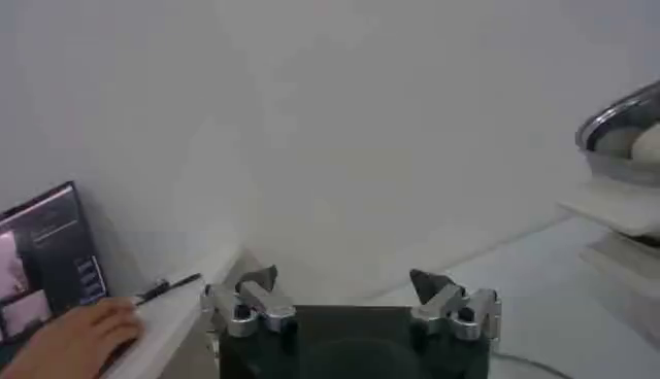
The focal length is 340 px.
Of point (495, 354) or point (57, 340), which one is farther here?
point (495, 354)

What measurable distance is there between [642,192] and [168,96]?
0.651 meters

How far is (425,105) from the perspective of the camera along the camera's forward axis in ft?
1.898

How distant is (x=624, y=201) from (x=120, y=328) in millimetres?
522

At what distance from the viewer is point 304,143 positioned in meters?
0.611

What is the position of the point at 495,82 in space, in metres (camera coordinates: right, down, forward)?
(0.279, -0.178, 0.562)

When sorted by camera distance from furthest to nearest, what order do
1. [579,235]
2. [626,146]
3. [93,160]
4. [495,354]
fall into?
[93,160]
[579,235]
[495,354]
[626,146]

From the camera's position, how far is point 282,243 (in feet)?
2.182

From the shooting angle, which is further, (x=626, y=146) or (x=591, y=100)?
(x=591, y=100)

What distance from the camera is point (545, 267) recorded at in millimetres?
524

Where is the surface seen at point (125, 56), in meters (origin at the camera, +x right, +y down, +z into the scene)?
(-0.356, -0.236, 0.593)

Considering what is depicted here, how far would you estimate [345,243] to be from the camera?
25.78 inches

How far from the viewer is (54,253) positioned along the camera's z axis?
0.648m

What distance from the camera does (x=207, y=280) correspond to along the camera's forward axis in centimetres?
53.5

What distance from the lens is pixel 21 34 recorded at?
1.959ft

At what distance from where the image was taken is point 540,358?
15.45 inches

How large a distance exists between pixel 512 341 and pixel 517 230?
0.823 ft

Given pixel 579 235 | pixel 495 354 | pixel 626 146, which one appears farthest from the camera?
pixel 579 235

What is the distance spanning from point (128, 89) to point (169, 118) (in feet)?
0.291

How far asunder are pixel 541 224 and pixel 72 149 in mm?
891

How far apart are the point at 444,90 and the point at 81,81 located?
2.113 ft

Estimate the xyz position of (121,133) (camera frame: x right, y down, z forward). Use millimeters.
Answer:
(-385, -106, 631)

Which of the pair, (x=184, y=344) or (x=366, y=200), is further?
(x=366, y=200)
